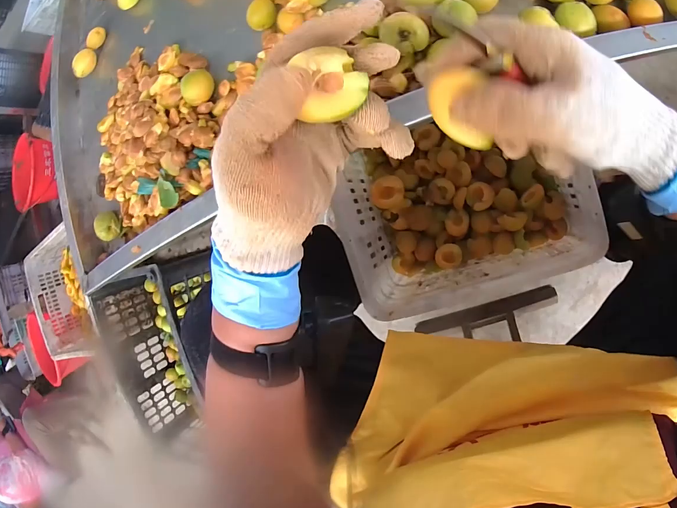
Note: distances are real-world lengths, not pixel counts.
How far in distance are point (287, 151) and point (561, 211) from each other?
0.491 meters

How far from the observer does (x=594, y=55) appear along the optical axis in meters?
0.139

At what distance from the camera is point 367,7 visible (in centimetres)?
17.8

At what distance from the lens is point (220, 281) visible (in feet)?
0.743

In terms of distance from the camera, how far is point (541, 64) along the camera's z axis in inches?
5.88

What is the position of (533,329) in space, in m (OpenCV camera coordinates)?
(0.420, 0.170, 0.696)

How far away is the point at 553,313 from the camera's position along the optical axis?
26.93 inches

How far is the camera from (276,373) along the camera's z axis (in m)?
0.249

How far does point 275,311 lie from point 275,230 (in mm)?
58

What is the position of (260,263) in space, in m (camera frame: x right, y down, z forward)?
(-0.049, 0.006, 0.223)

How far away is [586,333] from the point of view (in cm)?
37.4

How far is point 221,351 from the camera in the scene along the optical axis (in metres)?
0.248

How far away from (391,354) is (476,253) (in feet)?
0.975

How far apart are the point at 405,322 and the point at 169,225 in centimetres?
55.9

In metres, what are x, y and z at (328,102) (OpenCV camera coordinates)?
(-0.008, -0.082, 0.186)

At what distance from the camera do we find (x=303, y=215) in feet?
0.733
